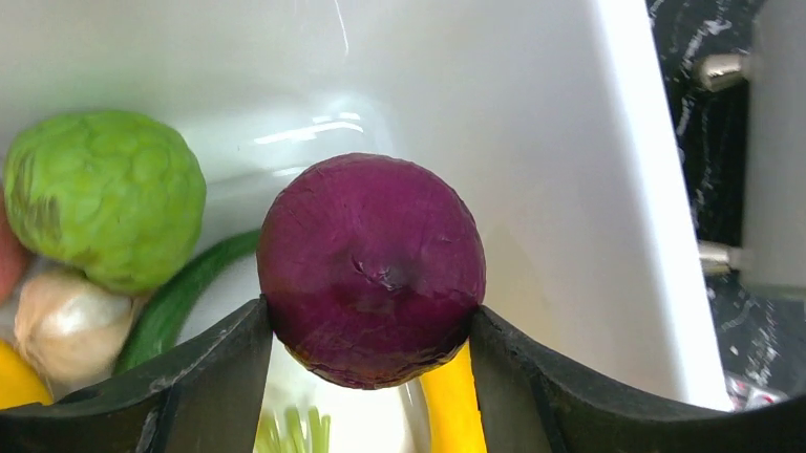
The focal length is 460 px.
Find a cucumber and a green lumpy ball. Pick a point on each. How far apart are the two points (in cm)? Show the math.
Cucumber: pixel (156, 329), depth ~ 20.1 cm
Green lumpy ball: pixel (104, 180), depth ~ 15.3 cm
Offset across the image ~ 5.9 cm
Depth offset = 20.1 - 15.3 = 4.8 cm
Distance = sqrt(offset across the image**2 + depth offset**2) = sqrt(5.9**2 + 4.8**2) = 7.6 cm
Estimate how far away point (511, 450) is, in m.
0.099
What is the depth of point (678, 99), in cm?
30.9
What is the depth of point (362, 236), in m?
0.123
